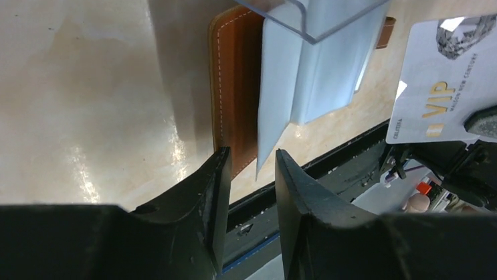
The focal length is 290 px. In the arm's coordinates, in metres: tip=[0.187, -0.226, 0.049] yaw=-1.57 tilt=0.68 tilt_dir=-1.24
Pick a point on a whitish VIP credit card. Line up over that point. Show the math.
Whitish VIP credit card: pixel (467, 51)
Spot straight below the gripper: (239, 145)
Gap right in the picture ≈ 0.092 m
Gap up in the picture ≈ 0.050 m
Picture right, in the arm's axes = (cos(yaw), sin(yaw)) = (cos(-1.57), sin(-1.57)) = (0.001, -1.000)
Picture up, in the arm's axes = (-sin(yaw), cos(yaw)) = (1.000, 0.001)
Move = gap right * picture right + gap up * picture up = 0.092 * (0.001, -1.000) + 0.050 * (1.000, 0.001) = (0.050, -0.092) m
New position = tip + move = (0.187, -0.226) + (0.050, -0.092) = (0.237, -0.318) m
Distance to move = sqrt(0.050^2 + (-0.092)^2) = 0.105 m
Lined up before moving (within 0.02 m)? 0.105 >= 0.02, so no
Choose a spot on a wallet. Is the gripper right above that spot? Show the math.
Wallet: pixel (235, 27)
Spot straight below the gripper: (239, 145)
Gap right in the picture ≈ -0.001 m
Gap up in the picture ≈ 0.065 m
Picture right, in the arm's axes = (cos(yaw), sin(yaw)) = (cos(-1.57), sin(-1.57)) = (0.001, -1.000)
Picture up, in the arm's axes = (-sin(yaw), cos(yaw)) = (1.000, 0.001)
Move = gap right * picture right + gap up * picture up = -0.001 * (0.001, -1.000) + 0.065 * (1.000, 0.001) = (0.065, 0.001) m
New position = tip + move = (0.187, -0.226) + (0.065, 0.001) = (0.252, -0.225) m
Distance to move = sqrt(0.065^2 + 0.001^2) = 0.065 m
Lined up (within 0.02 m)? 0.065 >= 0.02, so no
